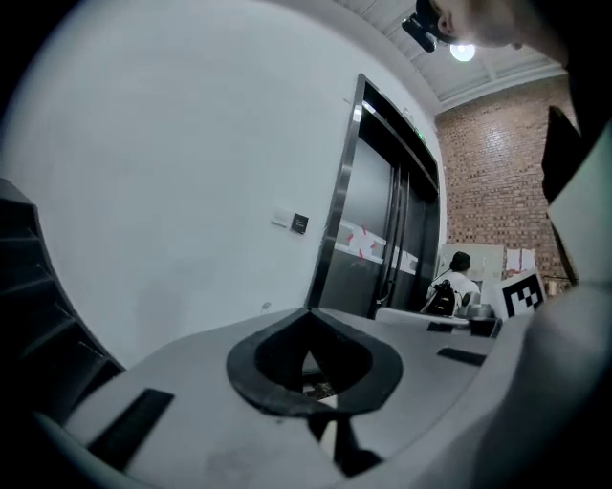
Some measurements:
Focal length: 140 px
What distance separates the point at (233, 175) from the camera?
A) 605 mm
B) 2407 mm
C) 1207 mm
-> A
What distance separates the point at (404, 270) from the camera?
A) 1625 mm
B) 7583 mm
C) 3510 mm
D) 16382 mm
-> A
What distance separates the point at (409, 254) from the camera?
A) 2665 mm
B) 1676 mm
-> B
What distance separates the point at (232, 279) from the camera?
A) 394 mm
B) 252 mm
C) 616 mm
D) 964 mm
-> C
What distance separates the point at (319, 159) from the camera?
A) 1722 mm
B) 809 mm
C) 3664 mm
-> B
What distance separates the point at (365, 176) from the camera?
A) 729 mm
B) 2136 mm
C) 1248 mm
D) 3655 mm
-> C
